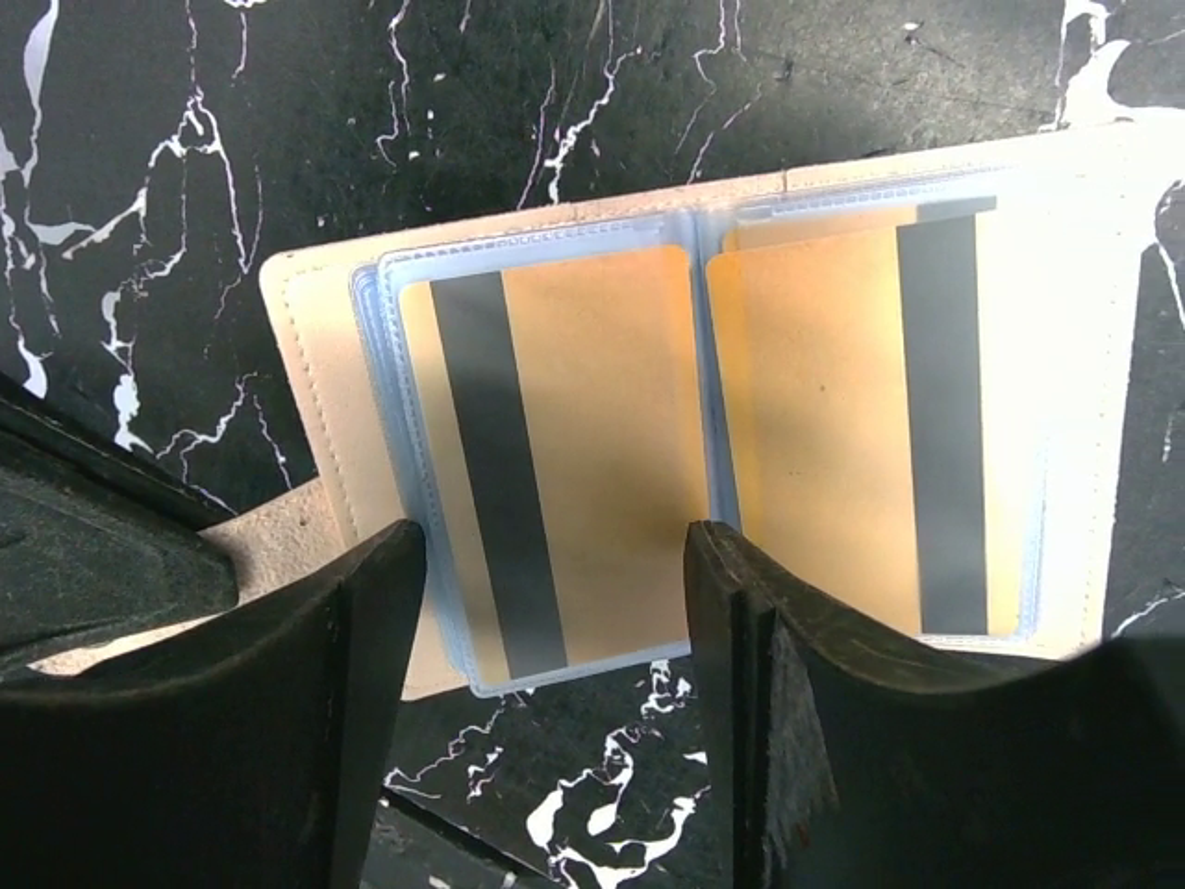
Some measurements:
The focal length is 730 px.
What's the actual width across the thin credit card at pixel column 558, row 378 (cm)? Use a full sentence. Side to side, the width of the thin credit card at pixel column 558, row 378 is about 5.0 centimetres.
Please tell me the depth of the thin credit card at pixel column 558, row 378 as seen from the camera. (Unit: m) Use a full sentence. The distance between the lens and the thin credit card at pixel column 558, row 378 is 0.129 metres.
